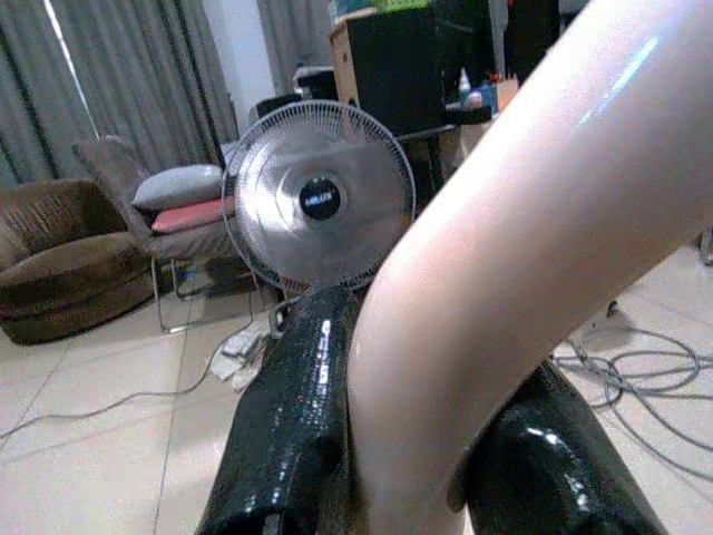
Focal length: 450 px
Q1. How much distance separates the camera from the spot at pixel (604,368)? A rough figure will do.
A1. 112 cm.

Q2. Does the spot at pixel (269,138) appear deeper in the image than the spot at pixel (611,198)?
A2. Yes.

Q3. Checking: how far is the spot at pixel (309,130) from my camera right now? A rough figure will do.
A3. 99 cm.

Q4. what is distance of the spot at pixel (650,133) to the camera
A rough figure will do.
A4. 6 cm.

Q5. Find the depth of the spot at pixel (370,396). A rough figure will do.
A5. 6 cm.

